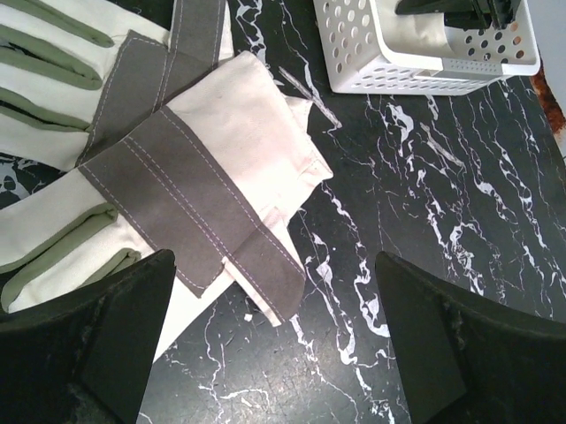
In terms of distance to the camera, between pixel (306, 95) and pixel (189, 165) the larger belongs to pixel (306, 95).
As the crow flies, pixel (328, 203) to pixel (364, 204) is 0.041 meters.
The z-distance from the camera to pixel (328, 203) is 0.321 meters.
Pixel (295, 45) is at a depth of 0.329 meters.
In this image, the depth of pixel (69, 314) is roughly 0.078 meters.
